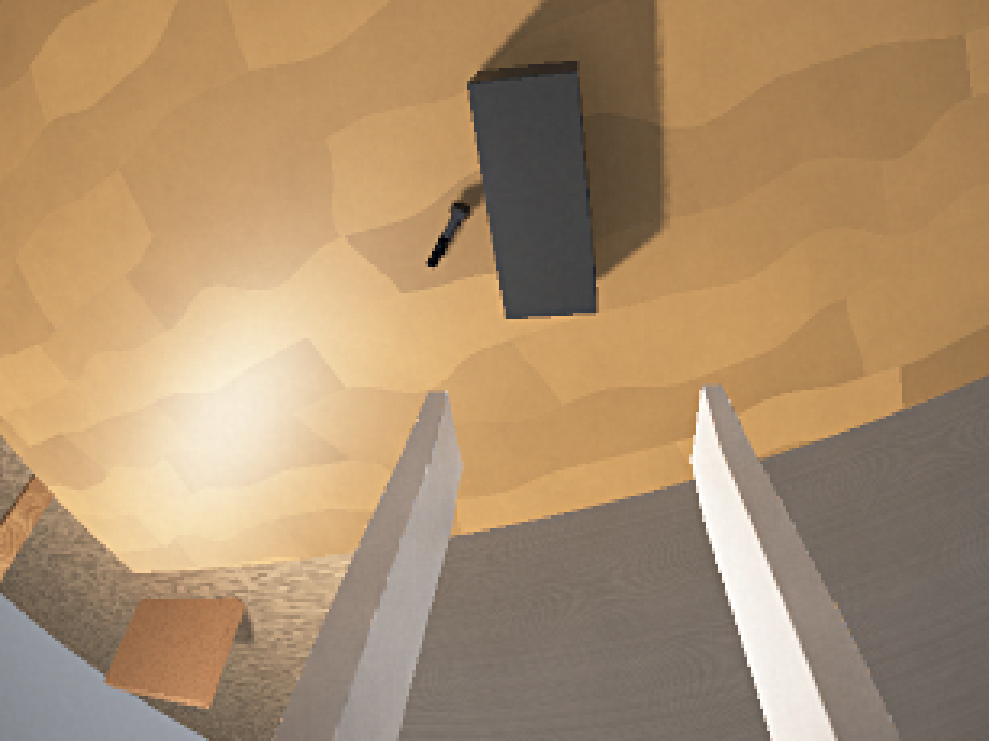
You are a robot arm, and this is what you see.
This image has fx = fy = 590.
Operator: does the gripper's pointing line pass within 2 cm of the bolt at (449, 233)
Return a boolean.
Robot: False
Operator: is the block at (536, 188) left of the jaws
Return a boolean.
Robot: True
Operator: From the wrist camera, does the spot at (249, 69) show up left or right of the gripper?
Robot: Left
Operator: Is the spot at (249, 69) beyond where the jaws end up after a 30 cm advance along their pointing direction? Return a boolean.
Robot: False
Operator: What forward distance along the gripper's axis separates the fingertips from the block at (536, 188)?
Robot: 103 mm
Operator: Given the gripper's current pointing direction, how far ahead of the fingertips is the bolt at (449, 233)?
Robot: 123 mm
